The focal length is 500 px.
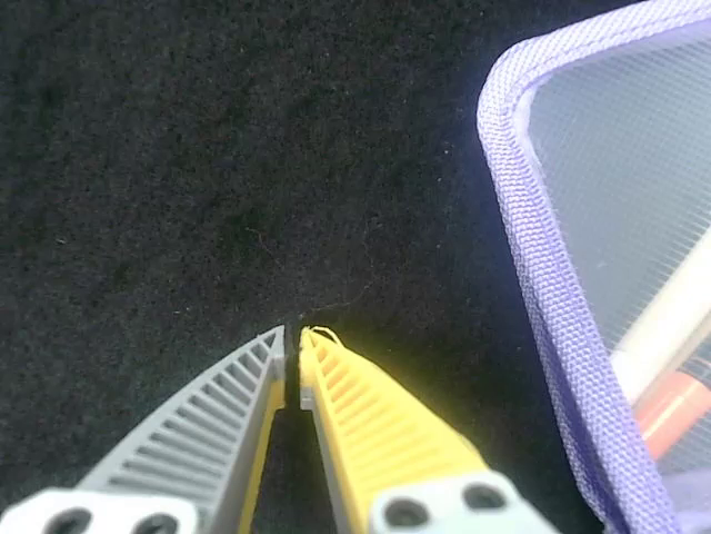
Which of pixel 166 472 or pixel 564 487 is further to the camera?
pixel 564 487

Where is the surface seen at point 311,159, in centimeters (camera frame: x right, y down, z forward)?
(-0.9, -2.7, 13.6)

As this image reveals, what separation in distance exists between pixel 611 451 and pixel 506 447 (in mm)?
31

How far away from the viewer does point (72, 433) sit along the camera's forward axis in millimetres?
126

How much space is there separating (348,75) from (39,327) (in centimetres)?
10.4

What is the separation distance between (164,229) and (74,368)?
0.04 metres

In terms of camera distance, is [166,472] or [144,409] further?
[144,409]

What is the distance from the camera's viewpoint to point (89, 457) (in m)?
0.13

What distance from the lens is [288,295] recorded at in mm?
132

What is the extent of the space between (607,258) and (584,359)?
3.8cm

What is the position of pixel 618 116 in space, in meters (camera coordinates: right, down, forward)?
(0.075, -0.039, 0.138)

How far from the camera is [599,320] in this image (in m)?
0.13

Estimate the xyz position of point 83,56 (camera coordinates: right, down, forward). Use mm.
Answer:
(-69, -54, 136)

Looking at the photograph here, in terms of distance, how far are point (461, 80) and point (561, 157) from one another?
0.112 feet

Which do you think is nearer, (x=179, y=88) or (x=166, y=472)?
(x=166, y=472)

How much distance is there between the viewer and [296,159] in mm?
136

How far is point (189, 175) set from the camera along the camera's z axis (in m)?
0.13

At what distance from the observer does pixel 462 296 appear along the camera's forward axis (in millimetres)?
135

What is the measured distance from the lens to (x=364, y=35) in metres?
0.14

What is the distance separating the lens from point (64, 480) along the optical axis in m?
0.12

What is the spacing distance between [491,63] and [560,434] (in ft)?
0.33
